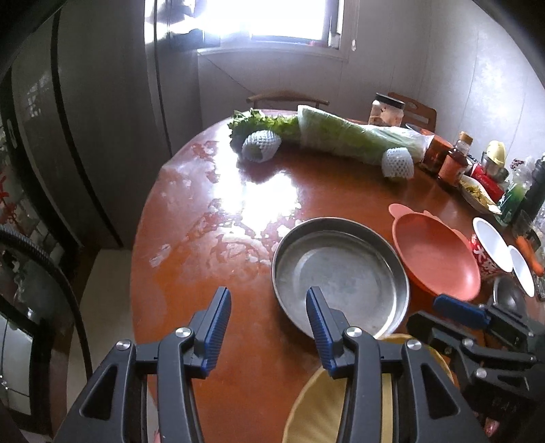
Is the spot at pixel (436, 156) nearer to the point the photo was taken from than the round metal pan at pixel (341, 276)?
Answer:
no
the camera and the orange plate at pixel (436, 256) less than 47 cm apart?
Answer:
yes
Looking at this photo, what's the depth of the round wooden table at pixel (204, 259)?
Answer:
~20.5 cm
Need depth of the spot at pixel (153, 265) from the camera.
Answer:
~19.5 cm
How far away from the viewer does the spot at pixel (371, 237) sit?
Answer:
~20.9 cm
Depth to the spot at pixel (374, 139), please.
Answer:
~31.5 cm
